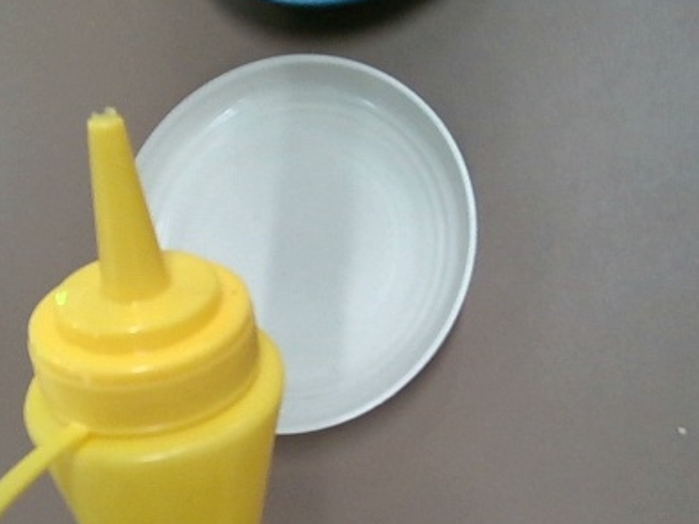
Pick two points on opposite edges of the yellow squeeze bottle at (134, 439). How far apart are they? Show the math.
True size ≈ 3.8 cm
Edges: (31, 434), (271, 446)
Size in the image = sqrt((271 - 31)^2 + (446 - 434)^2) = 240 px
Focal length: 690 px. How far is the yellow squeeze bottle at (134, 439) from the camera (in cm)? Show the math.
Distance from the camera = focal length * true size / size in the image = 690 * 3.8 / 240 = 10.9 cm
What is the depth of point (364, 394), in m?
0.339
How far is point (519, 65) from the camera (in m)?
0.335
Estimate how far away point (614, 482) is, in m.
0.314
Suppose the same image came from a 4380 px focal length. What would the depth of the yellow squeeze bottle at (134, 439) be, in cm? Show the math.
Distance from the camera = focal length * true size / size in the image = 4380 * 3.8 / 240 = 69.3 cm
